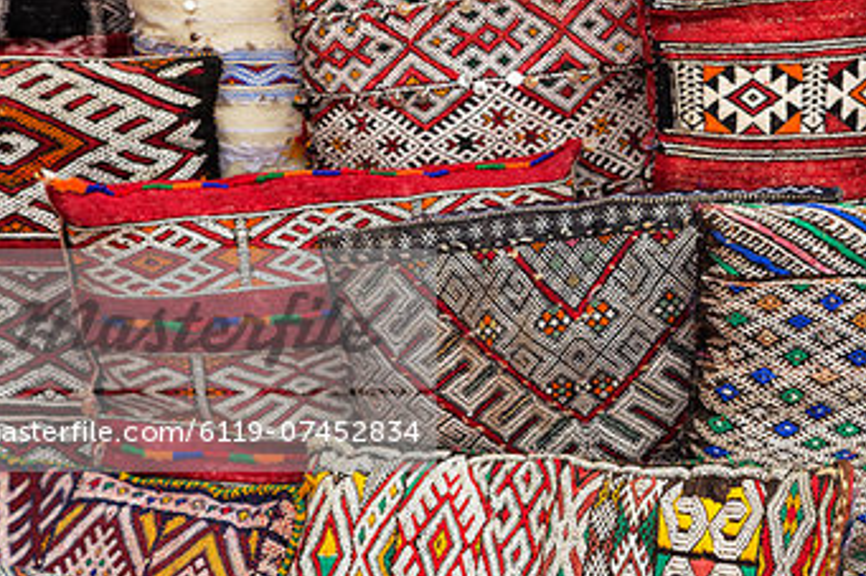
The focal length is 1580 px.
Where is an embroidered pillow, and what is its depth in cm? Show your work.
Pixel: (245, 282)
Edges: (87, 338), (575, 156)
Size in pixels = √((575 − 87)² + (338 − 156)²) = 521 px
Physical size ≈ 56.0 cm
Depth = focal length × physical size ÷ size in pixels = 1580 × 56.0 ÷ 521 = 169.8 cm
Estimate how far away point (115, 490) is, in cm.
171.2
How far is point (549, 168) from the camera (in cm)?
171.3
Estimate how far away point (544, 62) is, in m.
1.820
